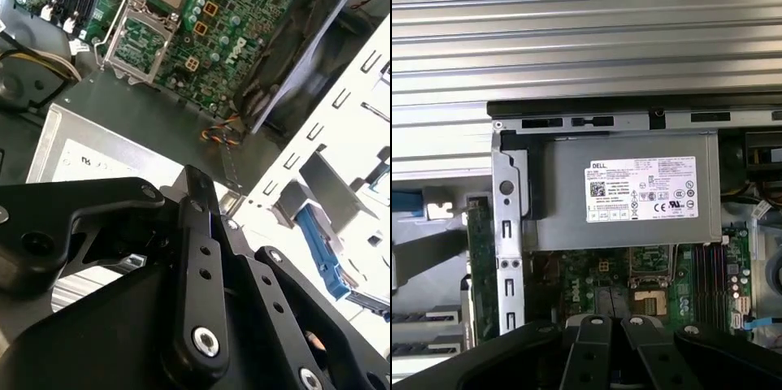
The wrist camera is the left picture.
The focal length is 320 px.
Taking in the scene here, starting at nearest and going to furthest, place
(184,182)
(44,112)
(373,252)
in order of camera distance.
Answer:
(184,182)
(44,112)
(373,252)

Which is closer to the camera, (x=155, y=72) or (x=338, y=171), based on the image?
(x=155, y=72)

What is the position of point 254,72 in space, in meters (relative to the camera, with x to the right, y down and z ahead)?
(0.050, -0.102, 0.269)

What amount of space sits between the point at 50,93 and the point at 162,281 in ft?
1.060

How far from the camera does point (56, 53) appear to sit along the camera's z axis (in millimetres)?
317

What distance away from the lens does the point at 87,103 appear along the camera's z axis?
219mm

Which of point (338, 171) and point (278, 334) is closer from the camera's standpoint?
point (278, 334)

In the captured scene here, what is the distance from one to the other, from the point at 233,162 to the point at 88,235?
0.645 ft

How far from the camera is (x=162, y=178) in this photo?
22.3 cm

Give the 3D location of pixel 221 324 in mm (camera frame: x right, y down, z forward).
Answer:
(6, 27, 68)

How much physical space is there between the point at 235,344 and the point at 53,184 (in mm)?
64

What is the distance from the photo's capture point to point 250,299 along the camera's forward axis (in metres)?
0.086

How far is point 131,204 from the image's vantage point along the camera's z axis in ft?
0.321

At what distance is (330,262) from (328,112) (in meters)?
0.171

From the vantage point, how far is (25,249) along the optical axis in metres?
0.066

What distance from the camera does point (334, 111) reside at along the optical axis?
0.186m

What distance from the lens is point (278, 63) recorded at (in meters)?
0.223

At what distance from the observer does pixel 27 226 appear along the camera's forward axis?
71 mm

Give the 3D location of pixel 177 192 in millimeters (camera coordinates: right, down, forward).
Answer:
(-7, -1, 134)

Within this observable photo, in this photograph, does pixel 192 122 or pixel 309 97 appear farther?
pixel 192 122

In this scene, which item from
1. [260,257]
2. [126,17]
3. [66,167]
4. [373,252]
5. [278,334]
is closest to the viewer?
[278,334]

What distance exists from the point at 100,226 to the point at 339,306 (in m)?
0.545

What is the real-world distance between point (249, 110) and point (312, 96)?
4.9 centimetres
